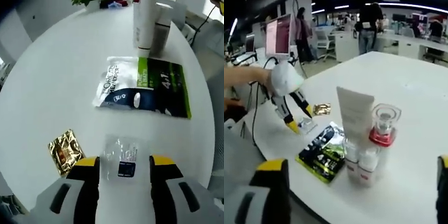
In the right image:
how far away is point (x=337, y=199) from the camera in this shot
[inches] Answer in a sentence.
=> From where the picture was taken, point (x=337, y=199) is about 8.7 inches away.
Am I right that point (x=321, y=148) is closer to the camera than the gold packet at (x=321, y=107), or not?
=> Yes.
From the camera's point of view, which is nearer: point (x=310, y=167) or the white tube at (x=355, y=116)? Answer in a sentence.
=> Depth-wise, of point (x=310, y=167) and the white tube at (x=355, y=116), the nearer is the white tube at (x=355, y=116).
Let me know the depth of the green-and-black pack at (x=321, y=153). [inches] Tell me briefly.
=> The green-and-black pack at (x=321, y=153) sits 12.4 inches from the camera.
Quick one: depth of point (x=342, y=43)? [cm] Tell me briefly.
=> Point (x=342, y=43) lies at roughly 272.9 centimetres from the camera.
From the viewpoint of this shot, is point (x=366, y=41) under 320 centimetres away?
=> Yes.
